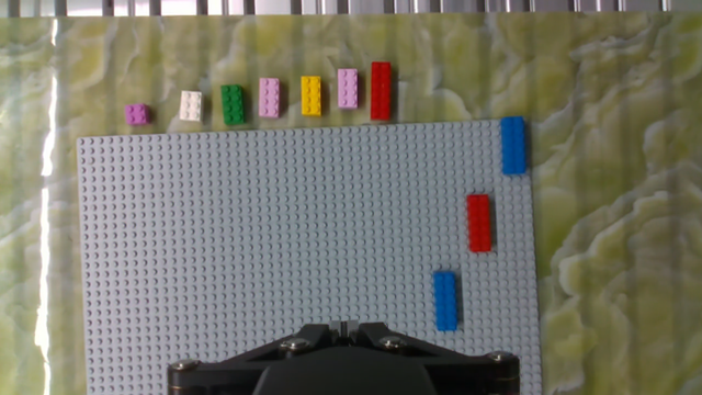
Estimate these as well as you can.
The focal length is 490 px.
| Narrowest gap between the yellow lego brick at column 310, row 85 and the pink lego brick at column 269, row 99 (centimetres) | 2 cm |
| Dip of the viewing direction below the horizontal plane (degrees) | 89 degrees |
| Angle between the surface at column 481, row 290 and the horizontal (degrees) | 1 degree |
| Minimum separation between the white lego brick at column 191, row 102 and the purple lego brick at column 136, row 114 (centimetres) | 3 cm |
